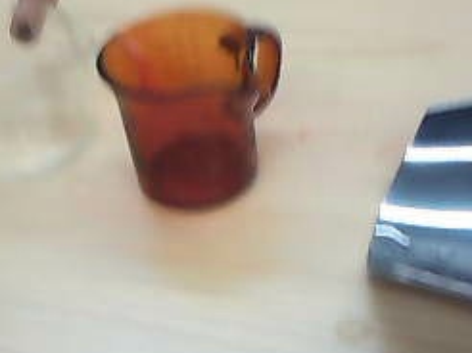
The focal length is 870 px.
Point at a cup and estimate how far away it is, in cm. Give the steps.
Location: (148, 64)
Edges: (173, 12), (239, 191)
Size in the image = sqrt((239 - 173)^2 + (191 - 12)^2) = 191 px
Actual size ≈ 7.4 cm
Depth = focal length * actual size / size in the image = 870 * 7.4 / 191 = 33.7 cm
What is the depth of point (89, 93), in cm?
41.7
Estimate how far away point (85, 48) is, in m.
0.449
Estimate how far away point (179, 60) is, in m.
0.341
